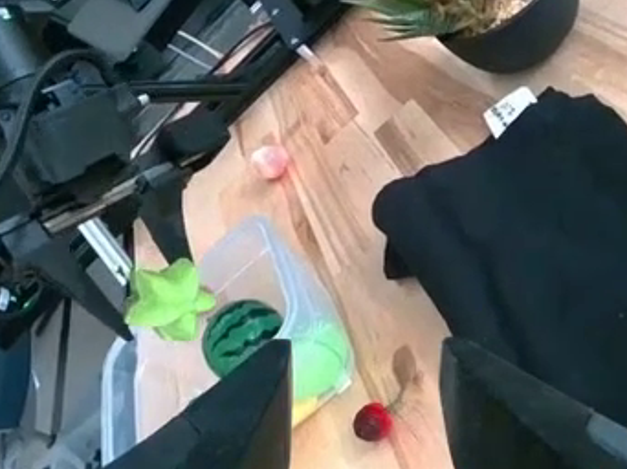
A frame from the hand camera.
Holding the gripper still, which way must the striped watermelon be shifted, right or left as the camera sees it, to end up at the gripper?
Right.

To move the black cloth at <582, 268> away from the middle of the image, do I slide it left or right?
Right.

